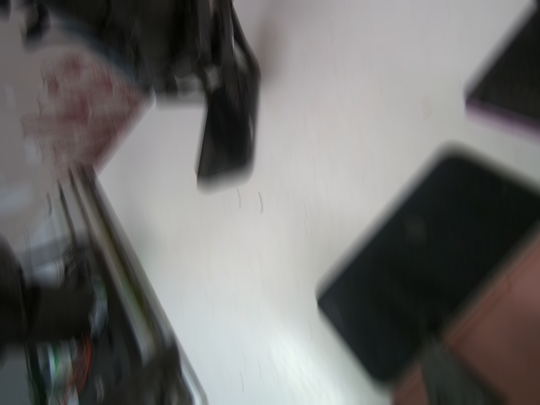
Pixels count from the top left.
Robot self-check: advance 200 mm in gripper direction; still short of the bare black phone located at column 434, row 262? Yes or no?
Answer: no
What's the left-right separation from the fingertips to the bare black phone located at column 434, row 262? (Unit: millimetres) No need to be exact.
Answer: Estimate: 87 mm to the right.
